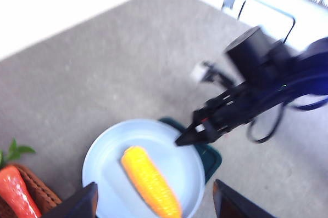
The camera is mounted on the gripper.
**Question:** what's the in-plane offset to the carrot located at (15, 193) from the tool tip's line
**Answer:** 21cm left, then 15cm down

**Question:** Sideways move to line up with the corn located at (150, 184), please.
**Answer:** 1cm left

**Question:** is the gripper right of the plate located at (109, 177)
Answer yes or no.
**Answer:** Yes

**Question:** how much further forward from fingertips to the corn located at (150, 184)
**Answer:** 25cm

